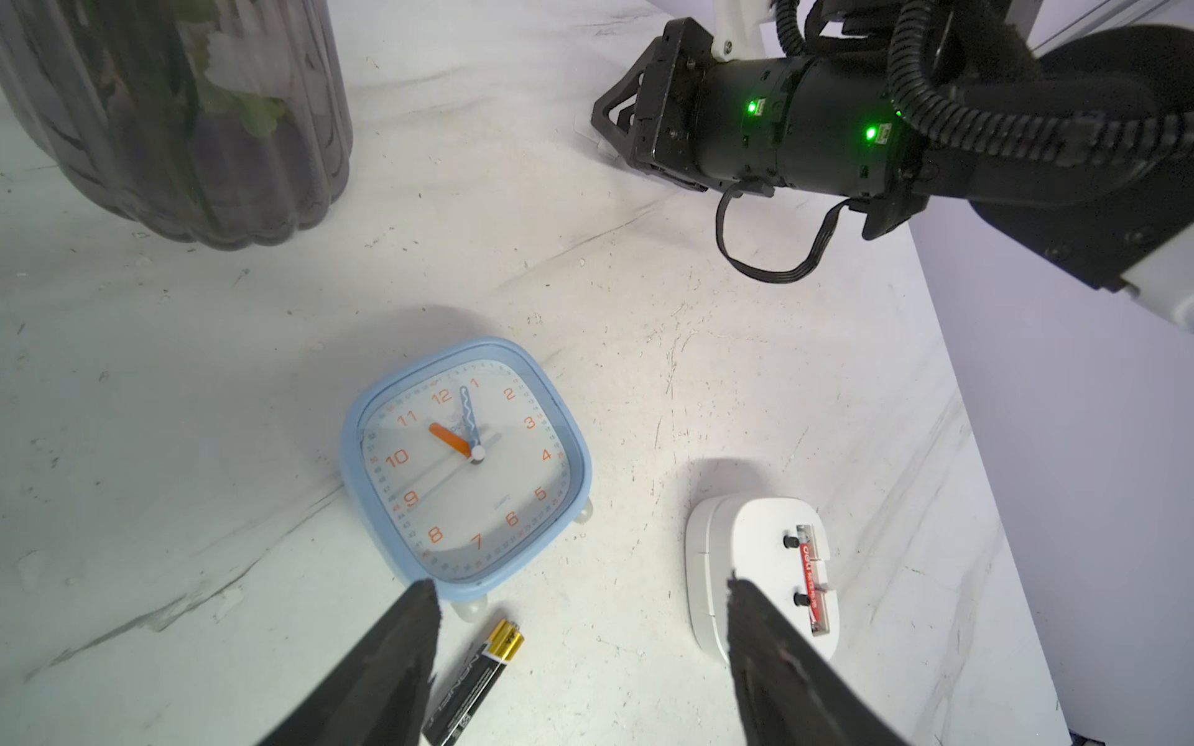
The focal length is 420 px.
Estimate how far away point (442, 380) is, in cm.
18.4
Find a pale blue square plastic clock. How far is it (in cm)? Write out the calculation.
Position in the image: (466, 464)
Opposite edges: (373, 536), (565, 406)
Size in pixels = √((565 - 373)² + (536 - 406)²) = 232 px
Physical size ≈ 9.0 cm
Depth = focal length × physical size / size in pixels = 420 × 9.0 / 232 = 16.3 cm
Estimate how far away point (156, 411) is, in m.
0.161
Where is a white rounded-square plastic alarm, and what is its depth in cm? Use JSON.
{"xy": [756, 537], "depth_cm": 24.1}
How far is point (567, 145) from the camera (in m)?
0.302
